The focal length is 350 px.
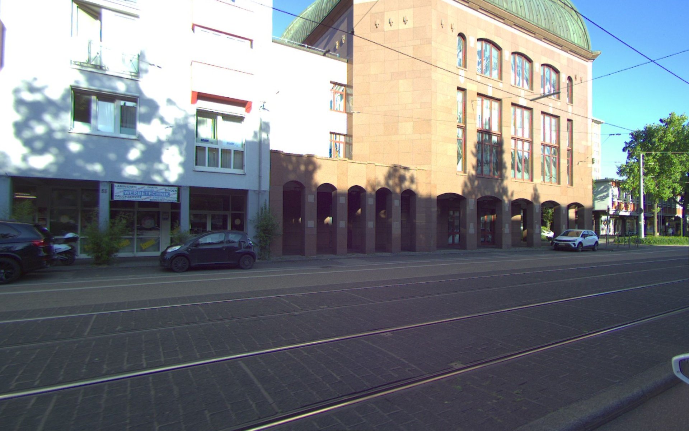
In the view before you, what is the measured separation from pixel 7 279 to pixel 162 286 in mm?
4101

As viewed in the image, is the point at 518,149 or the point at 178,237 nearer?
the point at 178,237

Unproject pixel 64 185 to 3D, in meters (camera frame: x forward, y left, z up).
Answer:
(12.76, 10.19, 1.14)

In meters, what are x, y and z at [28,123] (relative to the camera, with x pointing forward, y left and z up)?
(12.27, 11.05, 3.14)

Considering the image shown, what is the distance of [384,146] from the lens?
72.5ft

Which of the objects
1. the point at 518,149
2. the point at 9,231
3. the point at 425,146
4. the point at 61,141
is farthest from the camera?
the point at 518,149

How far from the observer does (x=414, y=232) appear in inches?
833

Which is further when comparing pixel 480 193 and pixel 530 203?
pixel 530 203

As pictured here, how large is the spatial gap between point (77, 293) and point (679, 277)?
1728 cm

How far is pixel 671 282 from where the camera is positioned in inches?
378

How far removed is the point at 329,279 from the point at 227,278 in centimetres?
369

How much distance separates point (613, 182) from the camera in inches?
1949

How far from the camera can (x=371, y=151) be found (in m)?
22.3

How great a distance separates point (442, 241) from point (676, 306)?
19.7 metres

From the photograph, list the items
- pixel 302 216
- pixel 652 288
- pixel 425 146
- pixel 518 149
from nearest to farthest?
pixel 652 288
pixel 302 216
pixel 425 146
pixel 518 149

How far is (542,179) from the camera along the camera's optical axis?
28294mm

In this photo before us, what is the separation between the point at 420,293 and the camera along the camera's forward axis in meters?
8.21

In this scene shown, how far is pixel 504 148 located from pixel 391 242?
39.8ft

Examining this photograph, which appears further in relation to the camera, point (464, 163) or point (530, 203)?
point (530, 203)

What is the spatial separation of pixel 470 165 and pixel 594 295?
660 inches

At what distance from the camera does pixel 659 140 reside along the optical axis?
44.9 meters

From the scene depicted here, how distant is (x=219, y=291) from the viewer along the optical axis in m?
9.36

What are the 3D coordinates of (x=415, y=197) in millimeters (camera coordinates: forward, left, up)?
(21219, -4090, 1187)
